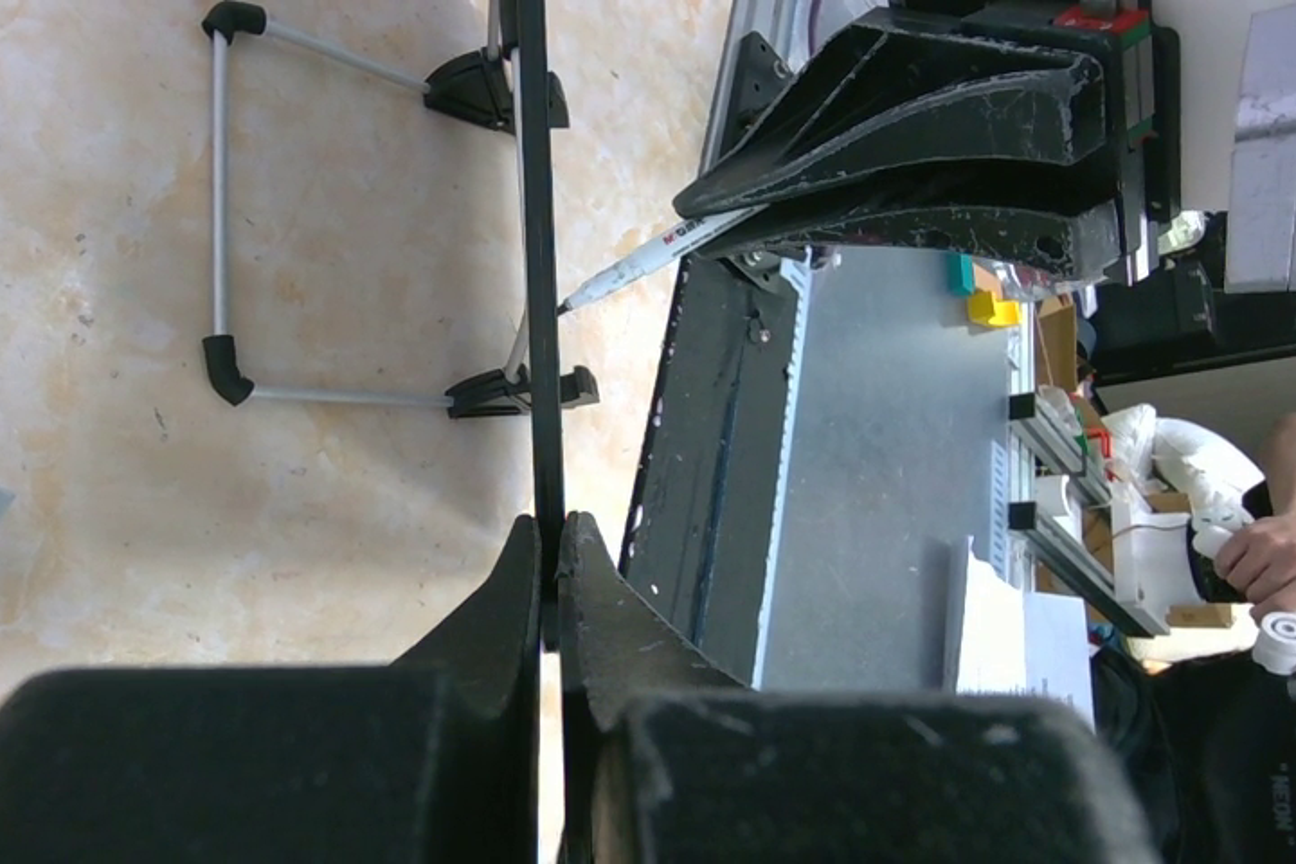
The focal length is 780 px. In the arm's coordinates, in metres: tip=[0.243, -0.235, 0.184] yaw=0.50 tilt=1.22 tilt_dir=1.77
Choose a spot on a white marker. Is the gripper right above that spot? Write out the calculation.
White marker: pixel (693, 233)
Where the gripper would land: (252, 573)
Gap right in the image ≈ 0.091 m
Gap up in the image ≈ 0.112 m
Image right, in the arm's axes = (cos(yaw), sin(yaw)) = (cos(0.50), sin(0.50)) = (0.878, 0.479)
Image up, in the arm's axes = (-sin(yaw), cos(yaw)) = (-0.479, 0.878)
Move = gap right × image right + gap up × image up = 0.091 × (0.878, 0.479) + 0.112 × (-0.479, 0.878) = (0.026, 0.142) m
New position = tip + move = (0.243, -0.235) + (0.026, 0.142) = (0.269, -0.093) m
Length of the move = √(0.026² + 0.142²) = 0.144 m
Lined up (within 0.02 m)? 0.144 ≥ 0.02, so no
